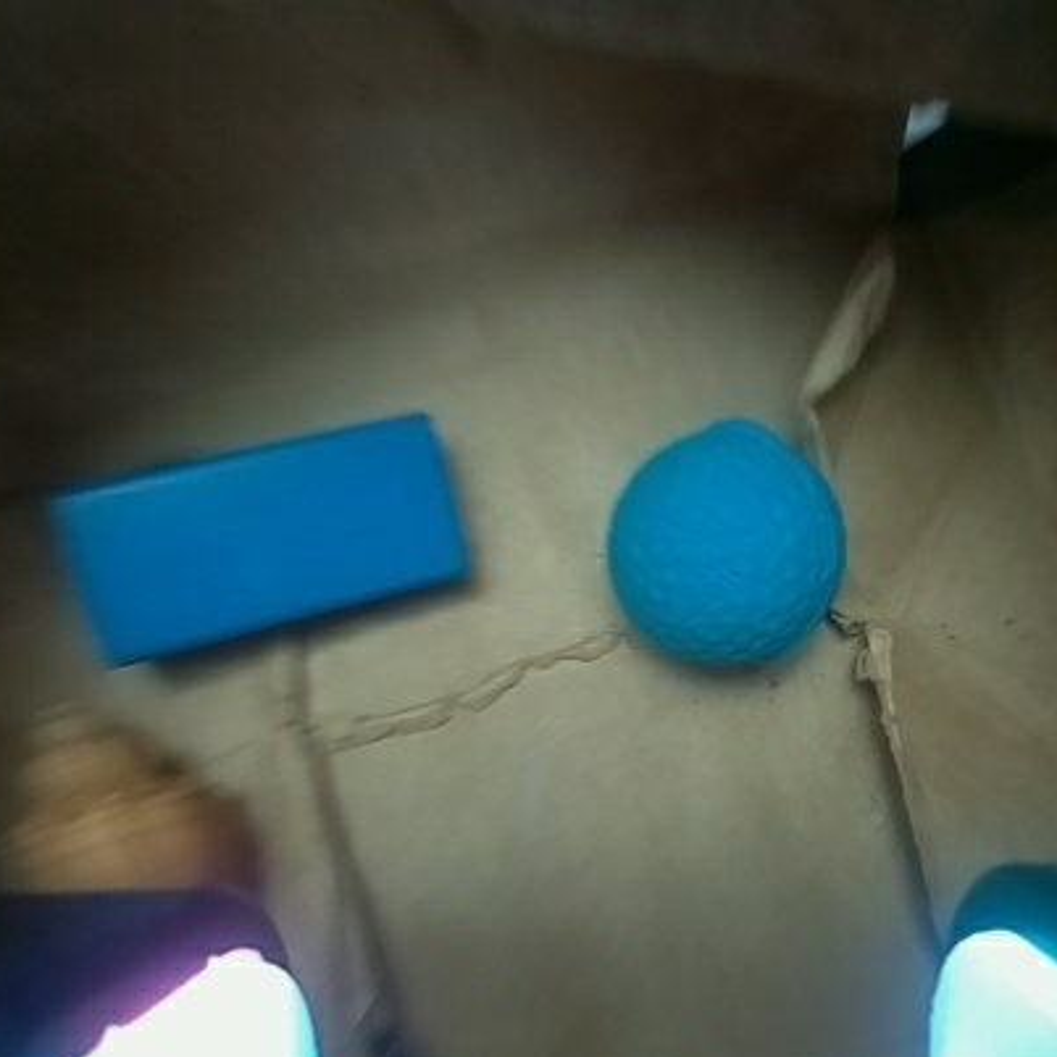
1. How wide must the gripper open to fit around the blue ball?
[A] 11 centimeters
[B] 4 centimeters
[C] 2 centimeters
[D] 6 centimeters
B
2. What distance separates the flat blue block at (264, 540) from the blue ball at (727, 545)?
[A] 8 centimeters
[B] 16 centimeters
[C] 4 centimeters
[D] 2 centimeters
A
